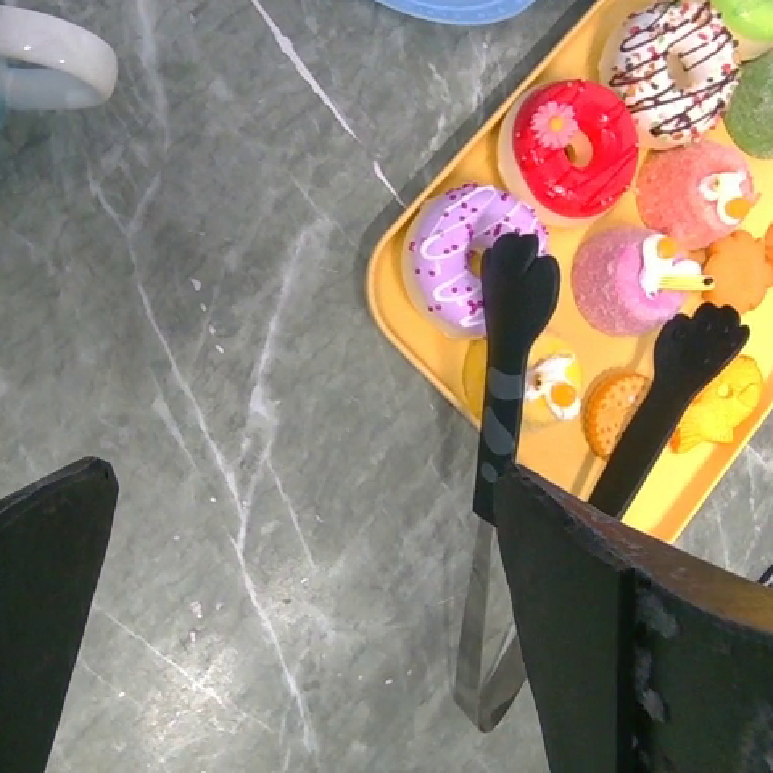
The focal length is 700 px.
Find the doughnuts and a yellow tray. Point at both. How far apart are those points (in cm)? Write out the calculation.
Doughnuts: pixel (434, 240), depth: about 30.0 cm
Yellow tray: pixel (392, 297), depth: about 32.8 cm
Offset across the image: about 2.6 cm
Depth offset = 32.8 - 30.0 = 2.8 cm
Straight-line distance = sqrt(offset across the image^2 + depth offset^2) = sqrt(2.6^2 + 2.8^2) = 3.8 cm
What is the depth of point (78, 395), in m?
0.29
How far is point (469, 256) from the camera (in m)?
0.31
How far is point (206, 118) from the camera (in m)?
0.30
